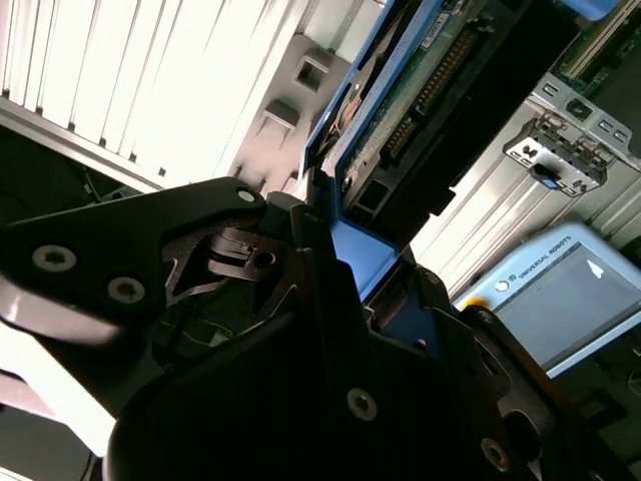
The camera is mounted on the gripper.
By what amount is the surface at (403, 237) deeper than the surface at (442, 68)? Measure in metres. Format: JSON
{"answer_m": 0.021}
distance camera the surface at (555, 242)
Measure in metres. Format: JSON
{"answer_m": 0.497}
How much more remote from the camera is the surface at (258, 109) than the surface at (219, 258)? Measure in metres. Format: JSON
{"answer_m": 0.356}
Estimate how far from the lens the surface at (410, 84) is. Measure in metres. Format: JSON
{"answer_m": 0.128}
